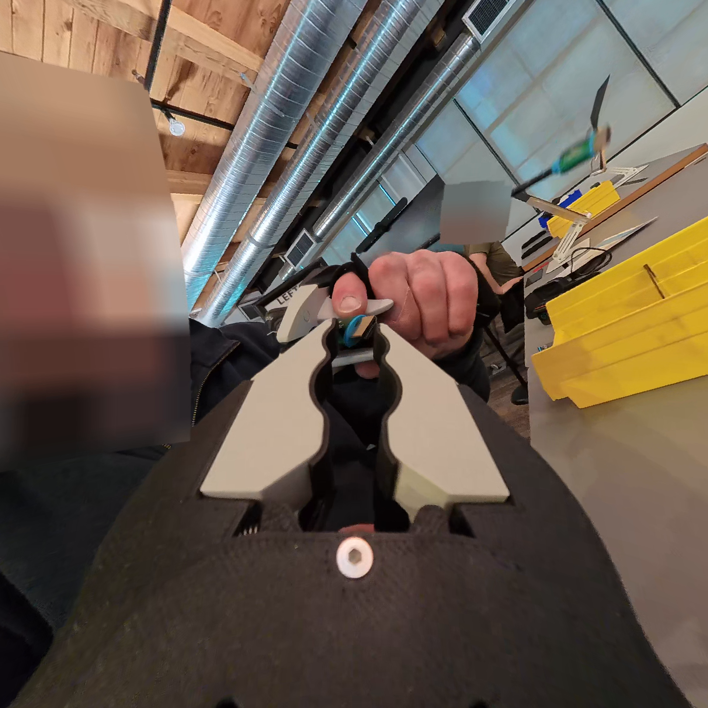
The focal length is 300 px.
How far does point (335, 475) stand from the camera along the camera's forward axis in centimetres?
35.2

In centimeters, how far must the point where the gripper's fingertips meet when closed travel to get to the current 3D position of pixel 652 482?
31.5

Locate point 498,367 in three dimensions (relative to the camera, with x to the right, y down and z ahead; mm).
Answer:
(1253, 120, 2578)

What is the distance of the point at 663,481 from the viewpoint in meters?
0.259

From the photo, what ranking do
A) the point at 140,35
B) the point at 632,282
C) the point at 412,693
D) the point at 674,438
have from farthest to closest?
the point at 140,35 > the point at 632,282 > the point at 674,438 > the point at 412,693

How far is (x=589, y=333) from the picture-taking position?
345 mm

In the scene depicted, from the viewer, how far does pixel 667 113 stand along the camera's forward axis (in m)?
3.405

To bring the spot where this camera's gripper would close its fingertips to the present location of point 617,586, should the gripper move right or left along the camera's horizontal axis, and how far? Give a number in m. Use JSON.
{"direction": "right", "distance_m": 0.044}

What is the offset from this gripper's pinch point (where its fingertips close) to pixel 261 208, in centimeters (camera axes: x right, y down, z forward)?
(-117.0, -182.3, 361.0)

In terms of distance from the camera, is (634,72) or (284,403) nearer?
(284,403)

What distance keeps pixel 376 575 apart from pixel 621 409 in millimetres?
447

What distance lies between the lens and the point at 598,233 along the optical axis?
1266 millimetres

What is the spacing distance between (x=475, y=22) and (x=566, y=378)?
4.677 m

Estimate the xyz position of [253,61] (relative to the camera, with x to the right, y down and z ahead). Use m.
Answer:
(-0.843, -2.459, 2.493)

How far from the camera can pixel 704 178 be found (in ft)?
3.037

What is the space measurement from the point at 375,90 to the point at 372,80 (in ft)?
0.480

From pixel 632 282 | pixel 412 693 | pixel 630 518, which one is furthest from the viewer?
pixel 632 282

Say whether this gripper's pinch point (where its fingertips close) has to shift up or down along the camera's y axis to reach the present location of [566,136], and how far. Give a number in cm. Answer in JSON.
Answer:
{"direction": "up", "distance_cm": 281.7}

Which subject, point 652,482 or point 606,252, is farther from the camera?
point 606,252

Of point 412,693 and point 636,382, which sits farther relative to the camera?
point 636,382

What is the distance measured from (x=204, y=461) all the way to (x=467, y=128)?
220.82 inches

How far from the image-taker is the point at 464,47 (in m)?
3.365

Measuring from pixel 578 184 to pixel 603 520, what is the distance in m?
5.255

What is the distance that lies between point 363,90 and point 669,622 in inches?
146.83

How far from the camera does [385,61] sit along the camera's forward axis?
2.650 metres

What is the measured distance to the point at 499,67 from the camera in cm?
391.1

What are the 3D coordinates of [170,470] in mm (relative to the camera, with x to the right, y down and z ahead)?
(-42, 26, 67)
